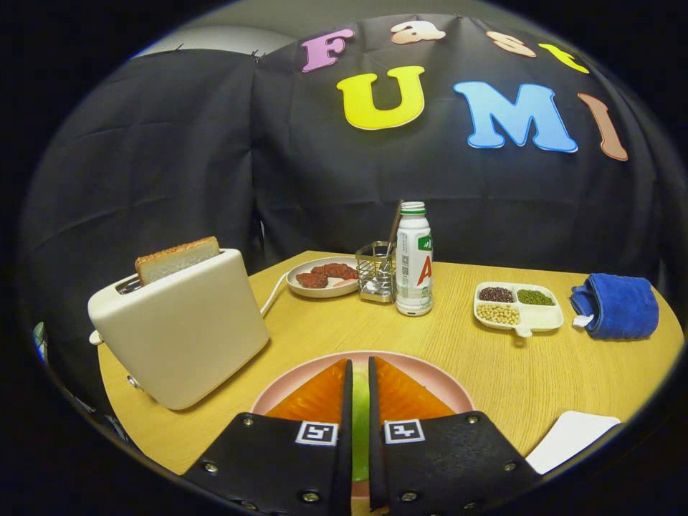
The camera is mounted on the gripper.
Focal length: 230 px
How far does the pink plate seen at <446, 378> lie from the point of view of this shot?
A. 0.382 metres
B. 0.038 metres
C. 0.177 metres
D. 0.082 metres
C. 0.177 metres
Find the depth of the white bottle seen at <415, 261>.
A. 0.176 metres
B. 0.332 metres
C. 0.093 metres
B. 0.332 metres
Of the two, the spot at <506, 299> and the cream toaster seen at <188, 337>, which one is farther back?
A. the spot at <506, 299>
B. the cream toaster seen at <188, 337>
A. the spot at <506, 299>
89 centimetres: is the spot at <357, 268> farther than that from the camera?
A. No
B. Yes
A. No
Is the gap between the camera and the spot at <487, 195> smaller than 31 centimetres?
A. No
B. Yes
A. No
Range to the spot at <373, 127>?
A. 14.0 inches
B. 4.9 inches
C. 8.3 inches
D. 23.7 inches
D. 23.7 inches
